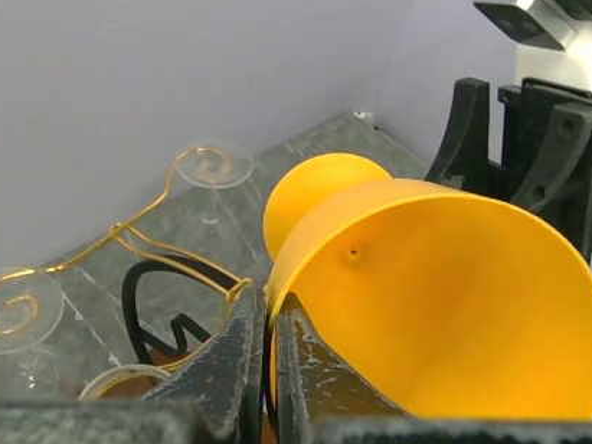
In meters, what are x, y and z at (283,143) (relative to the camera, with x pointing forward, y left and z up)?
(0.945, 0.022, 0.131)

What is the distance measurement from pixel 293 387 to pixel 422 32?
92.1 centimetres

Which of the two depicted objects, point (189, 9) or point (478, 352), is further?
point (189, 9)

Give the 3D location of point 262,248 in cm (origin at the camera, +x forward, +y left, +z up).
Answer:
(78.9, 4.7, -3.7)

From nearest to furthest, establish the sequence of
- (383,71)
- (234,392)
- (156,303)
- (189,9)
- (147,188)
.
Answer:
(234,392) < (189,9) < (156,303) < (147,188) < (383,71)

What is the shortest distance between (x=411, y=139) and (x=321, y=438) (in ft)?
3.384

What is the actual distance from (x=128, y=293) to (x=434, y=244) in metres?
0.375

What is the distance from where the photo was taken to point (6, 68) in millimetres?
503

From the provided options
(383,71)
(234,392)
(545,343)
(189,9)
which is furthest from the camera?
(383,71)

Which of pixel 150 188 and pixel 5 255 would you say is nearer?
pixel 5 255

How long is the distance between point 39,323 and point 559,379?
333 millimetres

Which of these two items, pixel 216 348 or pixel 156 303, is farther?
pixel 156 303

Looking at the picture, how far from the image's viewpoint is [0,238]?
2.056 feet

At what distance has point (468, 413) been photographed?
171 millimetres

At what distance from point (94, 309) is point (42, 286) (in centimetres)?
30.0

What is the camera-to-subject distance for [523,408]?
0.159m

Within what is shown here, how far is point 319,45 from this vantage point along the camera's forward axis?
83.1cm

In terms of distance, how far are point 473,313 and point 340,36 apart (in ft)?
2.432

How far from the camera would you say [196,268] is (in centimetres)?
40.2

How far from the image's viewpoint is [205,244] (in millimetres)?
775

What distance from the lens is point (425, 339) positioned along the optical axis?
0.630ft

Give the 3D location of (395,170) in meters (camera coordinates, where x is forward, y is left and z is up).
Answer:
(0.953, -0.166, 0.085)

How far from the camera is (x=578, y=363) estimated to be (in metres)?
0.150
